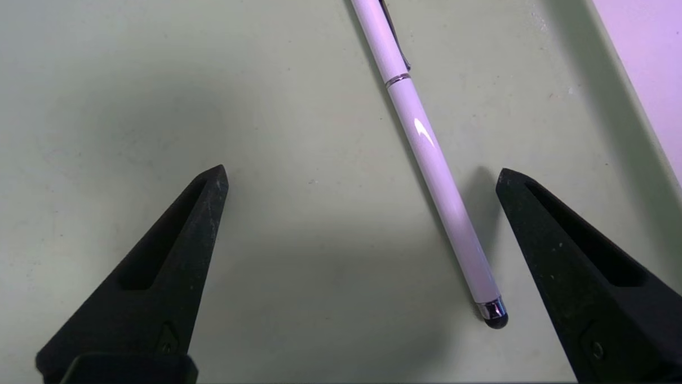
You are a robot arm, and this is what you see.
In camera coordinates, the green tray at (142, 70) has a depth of 13.2 cm.
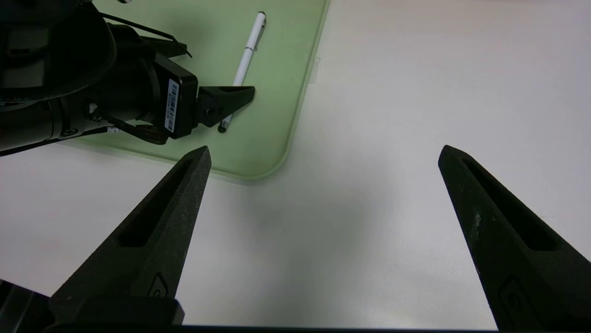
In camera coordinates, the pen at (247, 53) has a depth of 30.4 cm.
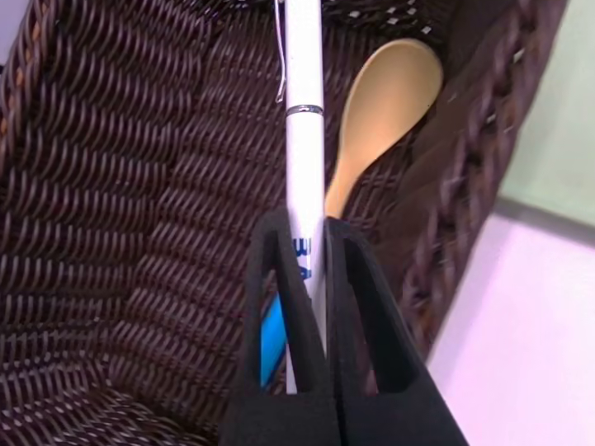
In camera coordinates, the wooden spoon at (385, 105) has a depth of 25.0 cm.
